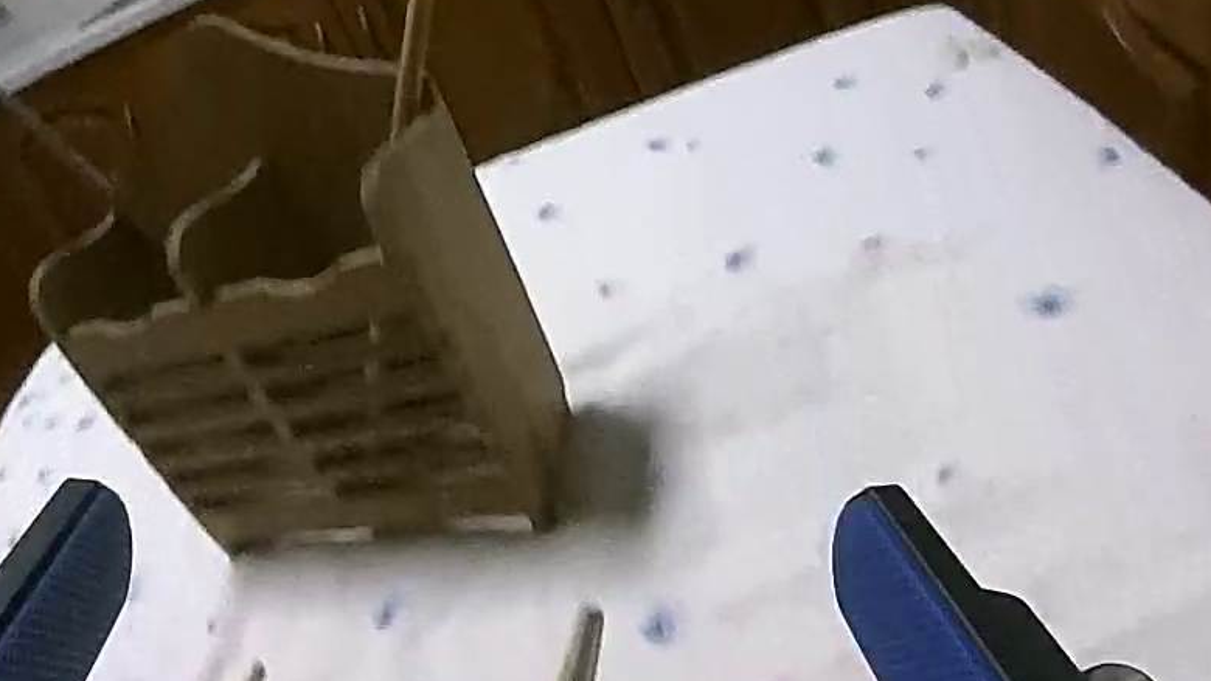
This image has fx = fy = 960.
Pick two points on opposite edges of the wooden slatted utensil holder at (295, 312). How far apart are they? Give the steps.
Actual size ≈ 20.0 cm
Edge pixels: (144, 93), (484, 527)
Apparent size = √((484 - 144)² + (527 - 93)²) = 551 px
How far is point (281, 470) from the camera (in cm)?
33.5
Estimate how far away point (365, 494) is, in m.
0.332
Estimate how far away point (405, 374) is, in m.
0.296
